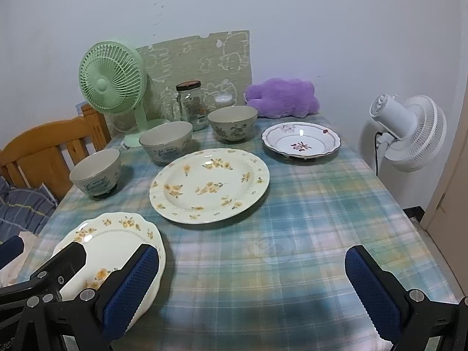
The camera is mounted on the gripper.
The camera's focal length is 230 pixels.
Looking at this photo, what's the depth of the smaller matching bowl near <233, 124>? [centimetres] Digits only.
48
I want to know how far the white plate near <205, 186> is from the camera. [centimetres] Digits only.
40
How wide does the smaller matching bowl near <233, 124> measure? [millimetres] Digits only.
101
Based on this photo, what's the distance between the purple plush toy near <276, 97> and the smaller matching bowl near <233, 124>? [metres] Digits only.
0.22
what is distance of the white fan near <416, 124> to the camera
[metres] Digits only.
0.56
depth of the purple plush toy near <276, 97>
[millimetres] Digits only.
628
